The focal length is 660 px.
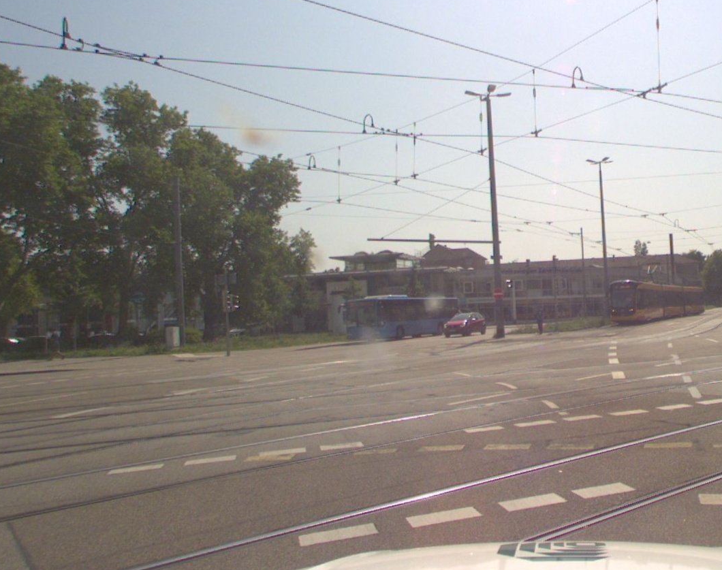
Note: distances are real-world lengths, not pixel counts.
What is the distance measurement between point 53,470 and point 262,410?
13.4 ft

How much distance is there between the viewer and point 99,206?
57.4m

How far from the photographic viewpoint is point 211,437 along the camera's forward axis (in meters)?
9.36

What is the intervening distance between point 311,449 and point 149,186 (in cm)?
5095

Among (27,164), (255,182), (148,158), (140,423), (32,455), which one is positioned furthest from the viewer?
(255,182)

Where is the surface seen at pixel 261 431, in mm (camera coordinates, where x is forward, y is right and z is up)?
(9570, -1196, -1948)

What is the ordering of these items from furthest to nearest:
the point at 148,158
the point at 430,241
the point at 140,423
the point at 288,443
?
the point at 148,158, the point at 430,241, the point at 140,423, the point at 288,443

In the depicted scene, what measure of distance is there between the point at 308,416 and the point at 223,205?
1840 inches

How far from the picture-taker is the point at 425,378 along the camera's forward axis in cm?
1565

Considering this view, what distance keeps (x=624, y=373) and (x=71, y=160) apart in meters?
44.3

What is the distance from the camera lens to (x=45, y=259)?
200 feet

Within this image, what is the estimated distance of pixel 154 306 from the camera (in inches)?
2118

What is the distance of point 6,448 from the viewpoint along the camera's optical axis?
9.98 meters

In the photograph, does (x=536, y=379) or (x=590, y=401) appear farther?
(x=536, y=379)

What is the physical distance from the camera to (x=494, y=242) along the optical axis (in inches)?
1435

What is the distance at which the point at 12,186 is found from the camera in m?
46.8

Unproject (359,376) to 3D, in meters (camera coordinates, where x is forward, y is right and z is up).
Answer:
(17.79, 0.15, -2.34)

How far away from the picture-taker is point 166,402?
48.3ft

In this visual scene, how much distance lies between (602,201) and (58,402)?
4791 cm

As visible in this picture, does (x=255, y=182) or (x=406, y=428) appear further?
(x=255, y=182)

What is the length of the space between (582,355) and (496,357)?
2.85 meters

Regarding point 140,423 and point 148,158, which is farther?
point 148,158

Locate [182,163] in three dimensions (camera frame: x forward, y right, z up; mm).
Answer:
(58211, -13029, 9434)
